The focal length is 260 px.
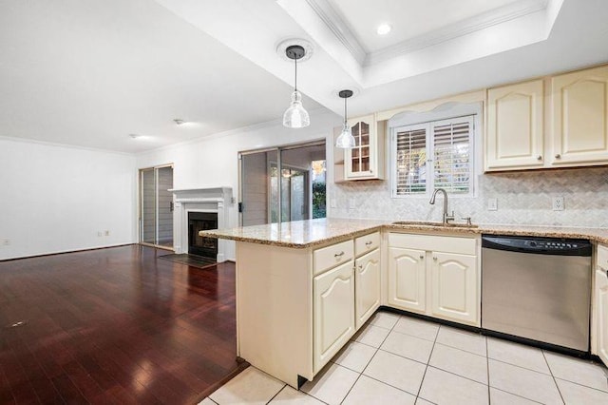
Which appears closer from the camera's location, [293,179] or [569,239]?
[569,239]

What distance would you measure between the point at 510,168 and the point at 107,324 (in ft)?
12.6

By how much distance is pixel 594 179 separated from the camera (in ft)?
7.07

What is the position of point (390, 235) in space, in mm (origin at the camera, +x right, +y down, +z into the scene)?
(831, 313, 2473)

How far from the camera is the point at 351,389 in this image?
1.55m

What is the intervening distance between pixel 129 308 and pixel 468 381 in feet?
10.1

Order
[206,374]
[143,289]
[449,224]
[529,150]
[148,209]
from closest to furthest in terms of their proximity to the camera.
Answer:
[206,374]
[529,150]
[449,224]
[143,289]
[148,209]

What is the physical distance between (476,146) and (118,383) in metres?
3.52

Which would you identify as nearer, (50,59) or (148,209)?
(50,59)

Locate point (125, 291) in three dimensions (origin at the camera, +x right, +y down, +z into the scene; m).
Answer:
(-2.23, 1.11, 3.23)

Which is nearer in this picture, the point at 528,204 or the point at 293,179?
the point at 528,204

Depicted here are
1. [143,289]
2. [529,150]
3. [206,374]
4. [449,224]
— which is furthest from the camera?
[143,289]

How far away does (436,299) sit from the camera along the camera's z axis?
229cm

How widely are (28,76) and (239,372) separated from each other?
11.4 feet

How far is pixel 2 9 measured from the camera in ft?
5.62

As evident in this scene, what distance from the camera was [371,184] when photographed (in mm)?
3176

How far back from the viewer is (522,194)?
7.84ft

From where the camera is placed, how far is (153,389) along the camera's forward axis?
5.14 feet

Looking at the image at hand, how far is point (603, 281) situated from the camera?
5.42 feet

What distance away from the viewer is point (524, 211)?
238 centimetres

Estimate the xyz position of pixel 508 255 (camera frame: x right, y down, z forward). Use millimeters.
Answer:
(1586, 408, 2004)

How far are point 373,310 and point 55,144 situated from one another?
6.94m

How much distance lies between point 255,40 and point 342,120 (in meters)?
1.89
